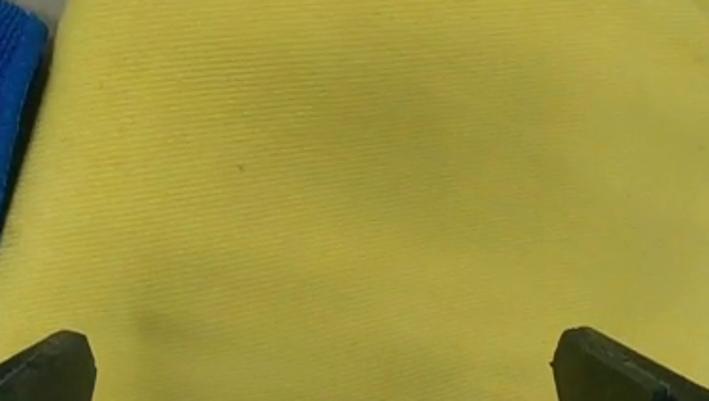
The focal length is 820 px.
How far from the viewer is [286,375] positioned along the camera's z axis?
186mm

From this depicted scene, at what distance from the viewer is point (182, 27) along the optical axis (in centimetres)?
16.9

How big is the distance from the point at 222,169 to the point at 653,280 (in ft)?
0.387

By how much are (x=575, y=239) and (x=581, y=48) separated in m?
0.047

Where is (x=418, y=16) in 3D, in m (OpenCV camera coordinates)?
(0.014, -0.040, 0.182)

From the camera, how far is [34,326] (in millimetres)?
170

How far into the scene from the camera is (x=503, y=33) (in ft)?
0.621

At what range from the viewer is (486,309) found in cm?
19.9

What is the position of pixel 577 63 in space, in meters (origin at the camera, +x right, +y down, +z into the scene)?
(0.053, -0.033, 0.198)

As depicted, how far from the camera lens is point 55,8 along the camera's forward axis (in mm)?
183

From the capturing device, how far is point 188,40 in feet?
0.557

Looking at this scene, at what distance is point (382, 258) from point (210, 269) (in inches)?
1.55

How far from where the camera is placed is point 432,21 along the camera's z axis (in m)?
0.183

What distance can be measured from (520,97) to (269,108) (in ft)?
0.197

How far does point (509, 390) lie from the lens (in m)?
0.203

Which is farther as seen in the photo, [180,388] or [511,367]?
[511,367]

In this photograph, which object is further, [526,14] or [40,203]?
[526,14]

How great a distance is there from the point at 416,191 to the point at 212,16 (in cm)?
6.0

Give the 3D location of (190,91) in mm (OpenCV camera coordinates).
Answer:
(-34, -23, 171)

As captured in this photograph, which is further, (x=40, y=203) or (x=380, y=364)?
(x=380, y=364)

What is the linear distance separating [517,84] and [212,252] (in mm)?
80
